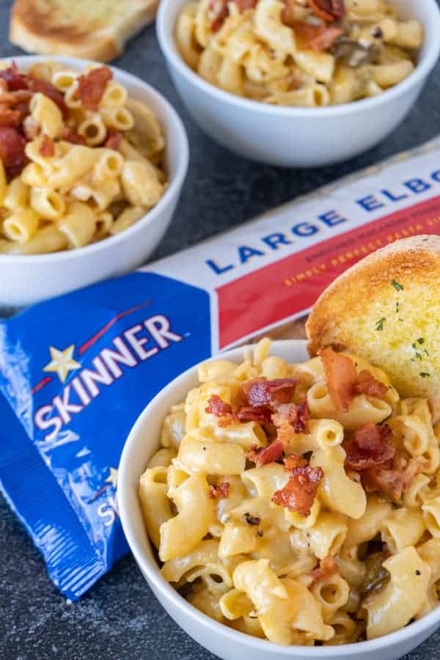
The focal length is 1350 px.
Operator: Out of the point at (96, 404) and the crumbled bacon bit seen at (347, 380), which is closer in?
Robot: The crumbled bacon bit seen at (347, 380).
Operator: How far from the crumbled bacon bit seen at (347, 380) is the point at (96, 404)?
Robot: 12.6 centimetres.
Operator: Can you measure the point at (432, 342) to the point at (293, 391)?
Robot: 5.3 centimetres.
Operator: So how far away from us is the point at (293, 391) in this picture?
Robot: 47.6 centimetres.
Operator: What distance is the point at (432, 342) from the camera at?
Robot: 48.2 centimetres.
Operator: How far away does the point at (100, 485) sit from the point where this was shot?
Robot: 53.6 centimetres.
